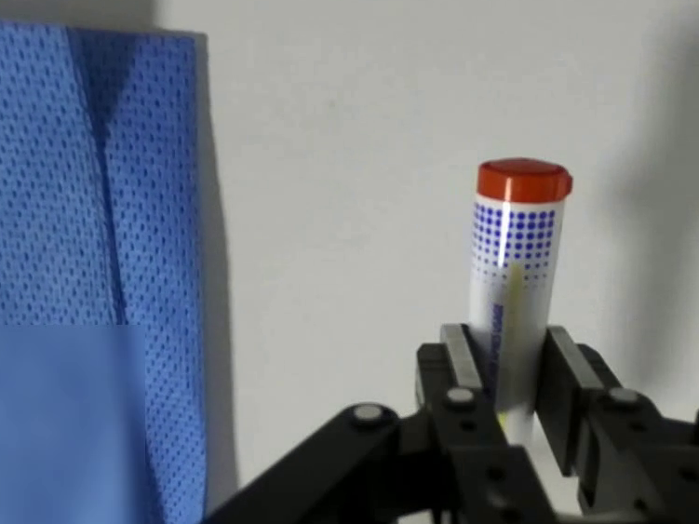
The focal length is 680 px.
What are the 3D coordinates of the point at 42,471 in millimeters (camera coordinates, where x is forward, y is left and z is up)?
(245, 108, -74)

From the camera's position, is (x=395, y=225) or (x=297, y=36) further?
(x=395, y=225)

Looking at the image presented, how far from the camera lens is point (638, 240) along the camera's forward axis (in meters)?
0.234

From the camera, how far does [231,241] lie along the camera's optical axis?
0.226 metres

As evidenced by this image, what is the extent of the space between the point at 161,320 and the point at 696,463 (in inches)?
6.77

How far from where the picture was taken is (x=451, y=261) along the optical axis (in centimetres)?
23.3

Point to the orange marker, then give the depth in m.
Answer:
(517,253), 0.146 m

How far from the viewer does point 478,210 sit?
0.149 metres

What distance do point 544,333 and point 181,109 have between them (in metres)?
0.122

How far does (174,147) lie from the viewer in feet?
0.682

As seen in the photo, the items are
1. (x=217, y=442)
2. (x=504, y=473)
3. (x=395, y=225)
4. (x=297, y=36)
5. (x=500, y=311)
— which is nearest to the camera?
(x=504, y=473)

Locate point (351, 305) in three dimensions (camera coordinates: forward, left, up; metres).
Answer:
(0.236, -0.001, -0.015)

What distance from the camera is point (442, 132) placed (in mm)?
217

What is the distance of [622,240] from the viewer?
234 millimetres

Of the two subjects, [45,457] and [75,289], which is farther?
[45,457]

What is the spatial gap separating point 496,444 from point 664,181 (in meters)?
0.155

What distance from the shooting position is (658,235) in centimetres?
23.4

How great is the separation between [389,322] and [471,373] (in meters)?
0.102
